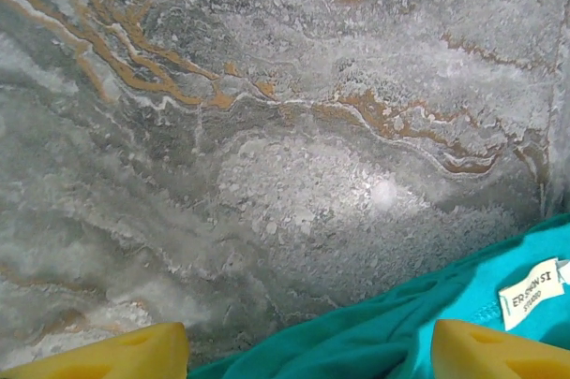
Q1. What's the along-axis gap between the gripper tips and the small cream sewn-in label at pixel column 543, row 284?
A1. Estimated 0.05 metres.

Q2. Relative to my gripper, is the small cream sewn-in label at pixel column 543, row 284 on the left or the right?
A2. That's right.

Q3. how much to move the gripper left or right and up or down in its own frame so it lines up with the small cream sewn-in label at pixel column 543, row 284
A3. It's 0.10 metres right and 0.02 metres down in the gripper's frame.

